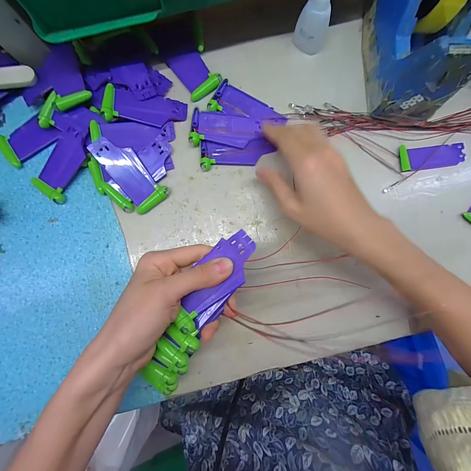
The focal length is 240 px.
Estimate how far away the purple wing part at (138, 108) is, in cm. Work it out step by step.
Edges: (93, 97), (186, 117)
Real size ~ 11.0 cm
Apparent size = sqrt((186 - 93)**2 + (117 - 97)**2) = 95 px
Depth = focal length * real size / apparent size = 240 * 11.0 / 95 = 27.8 cm
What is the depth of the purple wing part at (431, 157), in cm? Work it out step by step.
Edges: (399, 158), (465, 156)
Real size ~ 7.8 cm
Apparent size = sqrt((465 - 399)**2 + (158 - 156)**2) = 66 px
Depth = focal length * real size / apparent size = 240 * 7.8 / 66 = 28.4 cm
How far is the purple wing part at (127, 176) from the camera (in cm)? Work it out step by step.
Edges: (100, 137), (155, 206)
Real size ~ 9.9 cm
Apparent size = sqrt((155 - 100)**2 + (206 - 137)**2) = 88 px
Depth = focal length * real size / apparent size = 240 * 9.9 / 88 = 27.0 cm
